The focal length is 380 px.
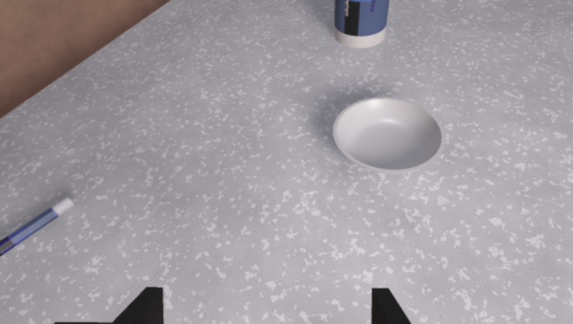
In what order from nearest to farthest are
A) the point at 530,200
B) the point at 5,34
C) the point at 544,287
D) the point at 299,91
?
1. the point at 544,287
2. the point at 530,200
3. the point at 299,91
4. the point at 5,34

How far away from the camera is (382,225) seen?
281 mm

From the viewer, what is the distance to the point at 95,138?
37.0 centimetres

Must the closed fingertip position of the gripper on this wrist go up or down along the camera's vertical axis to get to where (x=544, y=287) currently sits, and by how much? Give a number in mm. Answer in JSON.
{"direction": "down", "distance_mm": 23}

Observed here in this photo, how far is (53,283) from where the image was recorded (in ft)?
0.88

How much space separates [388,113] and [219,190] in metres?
0.17

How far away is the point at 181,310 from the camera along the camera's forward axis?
24.9 cm

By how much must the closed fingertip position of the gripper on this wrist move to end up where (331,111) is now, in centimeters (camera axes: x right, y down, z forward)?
(5.2, -10.7, 22.1)

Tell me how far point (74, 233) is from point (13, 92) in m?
0.35

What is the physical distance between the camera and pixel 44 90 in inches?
17.03

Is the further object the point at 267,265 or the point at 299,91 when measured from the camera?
the point at 299,91

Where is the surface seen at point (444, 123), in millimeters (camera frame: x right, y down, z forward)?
(145, -36, 349)

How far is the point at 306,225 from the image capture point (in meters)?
0.29

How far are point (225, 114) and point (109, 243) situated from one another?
16.1 cm

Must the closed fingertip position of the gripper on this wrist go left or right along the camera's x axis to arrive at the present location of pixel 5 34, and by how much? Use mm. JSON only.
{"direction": "left", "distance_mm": 362}

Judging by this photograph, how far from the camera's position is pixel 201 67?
44.0 cm

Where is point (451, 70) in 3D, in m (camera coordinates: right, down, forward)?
(0.174, -0.097, 0.401)

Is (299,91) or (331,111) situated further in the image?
(299,91)

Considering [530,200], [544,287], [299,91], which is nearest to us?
[544,287]

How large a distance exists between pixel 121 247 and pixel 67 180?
9.8 centimetres

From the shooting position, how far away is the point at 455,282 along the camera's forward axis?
9.78 inches

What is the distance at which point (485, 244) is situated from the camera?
26.5cm

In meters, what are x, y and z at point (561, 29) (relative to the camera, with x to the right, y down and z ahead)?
(0.317, -0.153, 0.438)

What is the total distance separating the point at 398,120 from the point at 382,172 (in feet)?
0.25

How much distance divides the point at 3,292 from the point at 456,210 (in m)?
0.33

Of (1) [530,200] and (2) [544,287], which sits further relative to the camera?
(1) [530,200]

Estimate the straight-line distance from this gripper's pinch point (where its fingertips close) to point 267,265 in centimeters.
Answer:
11.7
